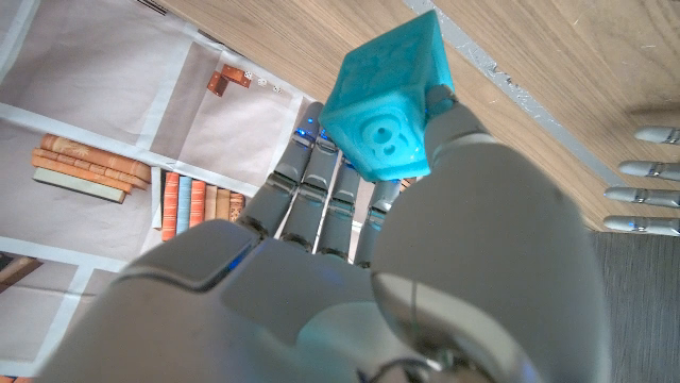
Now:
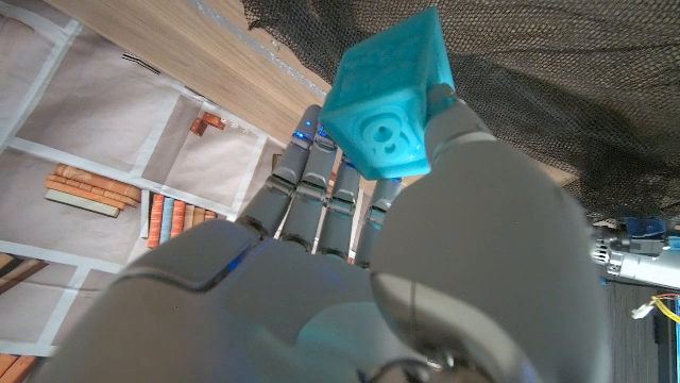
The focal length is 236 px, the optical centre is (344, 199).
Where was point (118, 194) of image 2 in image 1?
[122, 173]
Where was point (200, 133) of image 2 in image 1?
[219, 92]
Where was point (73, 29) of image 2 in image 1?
out of view
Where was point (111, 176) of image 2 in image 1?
[112, 149]
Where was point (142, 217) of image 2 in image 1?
[154, 202]
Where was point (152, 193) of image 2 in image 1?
[164, 171]
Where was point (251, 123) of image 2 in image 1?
[283, 79]
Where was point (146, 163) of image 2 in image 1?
[154, 132]
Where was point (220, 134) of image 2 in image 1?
[245, 93]
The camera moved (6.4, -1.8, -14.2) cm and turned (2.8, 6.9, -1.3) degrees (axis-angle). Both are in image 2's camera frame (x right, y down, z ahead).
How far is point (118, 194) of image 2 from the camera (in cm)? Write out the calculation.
In image 1: (122, 173)
Lens distortion: small
With the camera's turn undone = (122, 173) rotated by (-2.8, -6.9, 1.3) degrees = (63, 176)
Parallax in x = 63 - 118 = -55 px
Pixels from centre = 63 - 344 = -281 px
Depth = (focal length * move right - pixels from centre * move ahead) / parallax = (236 * 6.4 - (-281) * (-14.2)) / (-55) = (1510.4 - 3990.2) / (-55) = -2479.8 / (-55) = 45.1 cm
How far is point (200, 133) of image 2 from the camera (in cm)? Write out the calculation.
In image 1: (219, 92)
Lens distortion: small, but non-square pixels can throw off triangulation
Depth by eye: about 52.3 cm
